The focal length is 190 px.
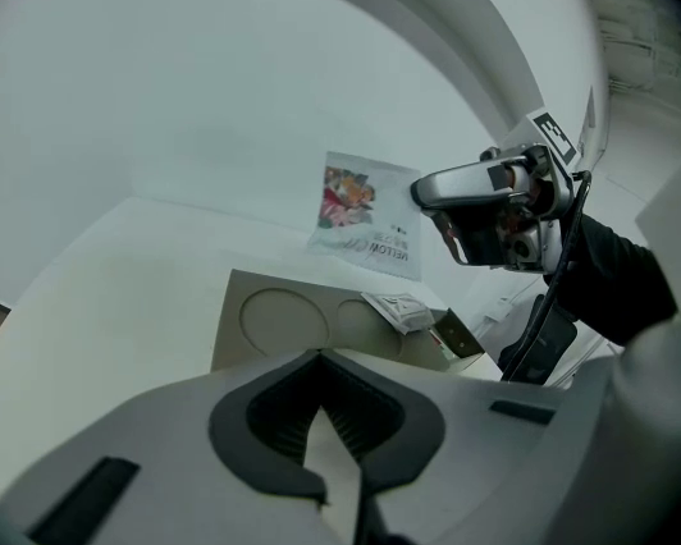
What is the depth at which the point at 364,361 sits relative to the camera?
0.099m

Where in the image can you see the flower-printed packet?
(362, 215)

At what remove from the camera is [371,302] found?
0.771 ft

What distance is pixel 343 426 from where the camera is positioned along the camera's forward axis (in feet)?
0.283

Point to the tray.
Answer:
[280,315]

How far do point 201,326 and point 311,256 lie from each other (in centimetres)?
26.7

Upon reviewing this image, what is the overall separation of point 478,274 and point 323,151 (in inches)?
47.08

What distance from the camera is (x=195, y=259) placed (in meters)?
0.247

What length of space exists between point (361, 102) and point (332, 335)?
49.2 cm

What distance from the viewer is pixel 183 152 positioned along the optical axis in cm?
28.0

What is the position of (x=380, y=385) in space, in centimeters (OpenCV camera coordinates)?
(1.6, 4.4, 6.9)

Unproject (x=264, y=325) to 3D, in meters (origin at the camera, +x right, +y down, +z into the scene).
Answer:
(-0.061, 0.044, 0.147)

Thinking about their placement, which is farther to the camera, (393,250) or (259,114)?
(259,114)

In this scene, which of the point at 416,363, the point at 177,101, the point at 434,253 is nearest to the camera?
the point at 416,363

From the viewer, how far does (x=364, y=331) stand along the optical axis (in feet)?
0.638

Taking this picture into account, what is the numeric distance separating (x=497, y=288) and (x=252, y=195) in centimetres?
190.7

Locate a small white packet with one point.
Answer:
[401, 310]

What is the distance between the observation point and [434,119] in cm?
44.2

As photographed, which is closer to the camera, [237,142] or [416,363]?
[416,363]

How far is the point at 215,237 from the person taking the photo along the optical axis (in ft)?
1.021
